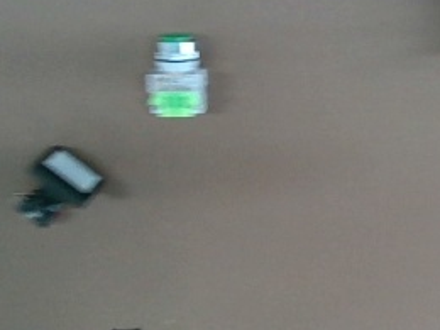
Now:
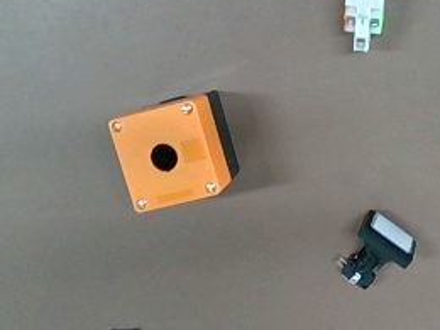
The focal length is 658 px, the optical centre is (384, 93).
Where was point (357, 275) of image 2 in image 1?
[38, 212]
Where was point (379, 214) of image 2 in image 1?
[64, 150]
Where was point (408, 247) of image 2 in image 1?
[87, 187]
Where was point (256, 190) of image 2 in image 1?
out of view
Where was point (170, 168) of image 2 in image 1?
out of view
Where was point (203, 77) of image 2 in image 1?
out of view
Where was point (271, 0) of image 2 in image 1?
out of view
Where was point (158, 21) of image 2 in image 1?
out of view
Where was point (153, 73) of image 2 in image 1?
out of view
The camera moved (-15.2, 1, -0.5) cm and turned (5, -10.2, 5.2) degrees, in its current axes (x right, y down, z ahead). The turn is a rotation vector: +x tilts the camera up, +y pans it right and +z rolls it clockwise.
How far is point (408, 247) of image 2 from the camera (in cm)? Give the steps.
In image 1: (87, 187)
Lens distortion: small
Without the rotation = (87, 187) rotated by (-5, 10.2, -5.2) degrees = (227, 260)
Disparity in x = 227 − 408 = -181 px
Pixels from centre = 227 − 384 = -157 px
Depth = (focal length × move right − pixels from centre × move ahead) / disparity = (658 × (-15.2) − (-157) × (-0.5)) / (-181) = (-10001.6 − 78.5) / (-181) = -10080.1 / (-181) = 55.7 cm
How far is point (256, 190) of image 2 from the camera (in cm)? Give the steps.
In image 1: out of view, so can't triangulate
Depth by eye ≈ 57.0 cm
